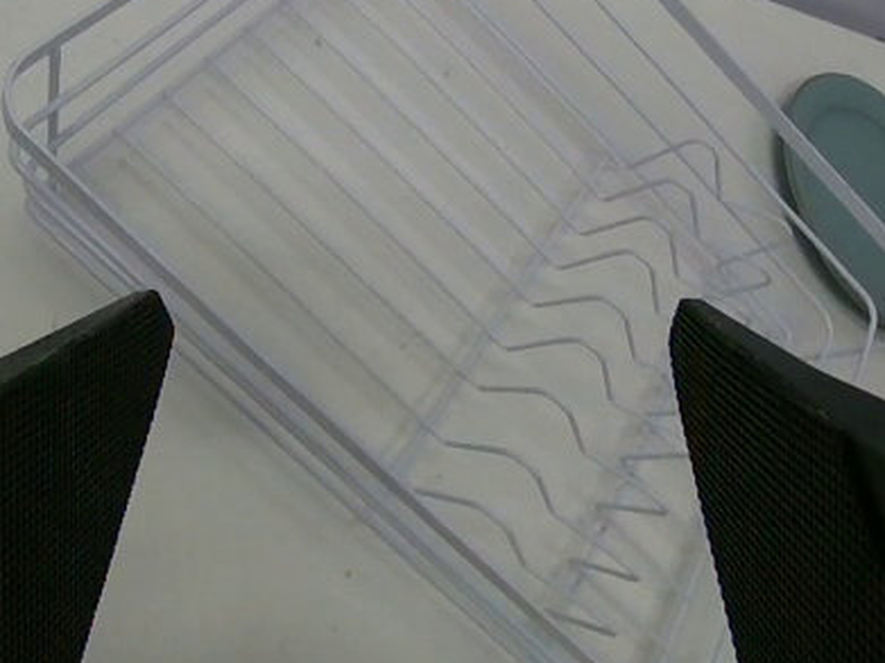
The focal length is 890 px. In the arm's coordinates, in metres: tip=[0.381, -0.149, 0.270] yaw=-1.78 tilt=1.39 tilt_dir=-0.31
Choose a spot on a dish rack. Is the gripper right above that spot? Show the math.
Dish rack: pixel (410, 134)
Going straight down, the gripper lands at: (104, 508)
Gap right in the picture ≈ 0.122 m
Gap up in the picture ≈ 0.208 m
Picture right, in the arm's axes = (cos(yaw), sin(yaw)) = (cos(-1.78), sin(-1.78)) = (-0.208, -0.978)
Picture up, in the arm's axes = (-sin(yaw), cos(yaw)) = (0.978, -0.208)
Move = gap right * picture right + gap up * picture up = 0.122 * (-0.208, -0.978) + 0.208 * (0.978, -0.208) = (0.178, -0.163) m
Goal = tip + move = (0.381, -0.149) + (0.178, -0.163) = (0.559, -0.312) m
Length of the move = sqrt(0.178^2 + (-0.163)^2) = 0.241 m
Lined up (within 0.02 m)? 0.241 >= 0.02, so no
